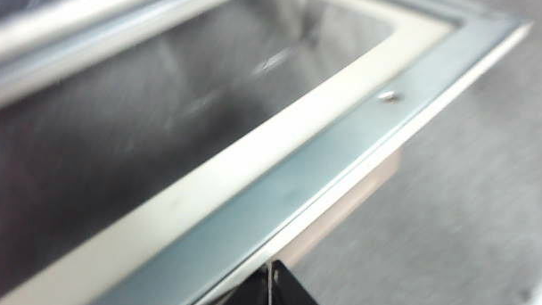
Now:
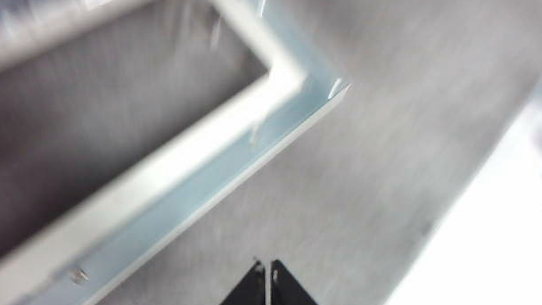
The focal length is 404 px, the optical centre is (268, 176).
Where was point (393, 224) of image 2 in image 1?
[489, 288]
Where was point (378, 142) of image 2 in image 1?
[470, 188]
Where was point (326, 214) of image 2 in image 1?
[413, 276]
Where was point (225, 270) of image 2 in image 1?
out of view
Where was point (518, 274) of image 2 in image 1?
out of view
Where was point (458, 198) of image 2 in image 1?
out of view
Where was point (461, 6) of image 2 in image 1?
out of view
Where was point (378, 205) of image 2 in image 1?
[472, 265]
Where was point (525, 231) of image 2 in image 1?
out of view
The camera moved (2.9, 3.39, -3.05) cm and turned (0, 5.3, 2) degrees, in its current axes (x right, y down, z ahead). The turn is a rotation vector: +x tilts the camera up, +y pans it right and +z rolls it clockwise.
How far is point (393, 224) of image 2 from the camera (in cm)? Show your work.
Match in image 1: (489, 288)
Lens distortion: small
With the camera's turn undone = (489, 288) rotated by (0, -5.3, -2) degrees = (446, 276)
Shift in x = 446 - 393 = 53 px
Pixels from centre = 446 - 268 = 178 px
Depth = (focal length · move right - pixels from centre · move ahead) / shift = (404 · 2.9 - 178 · (-3.05)) / 53 = (1171.6 - (-542.9)) / 53 = 1714.5 / 53 = 32.3 cm
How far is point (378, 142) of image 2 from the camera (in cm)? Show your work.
Match in image 1: (470, 188)
Lens distortion: small
With the camera's turn undone = (470, 188) rotated by (0, -5.3, -2) degrees = (426, 181)
Shift in x = 426 - 378 = 48 px
Pixels from centre = 426 - 268 = 158 px
Depth = (focal length · move right - pixels from centre · move ahead) / shift = (404 · 2.9 - 158 · (-3.05)) / 48 = (1171.6 - (-481.9)) / 48 = 1653.5 / 48 = 34.4 cm
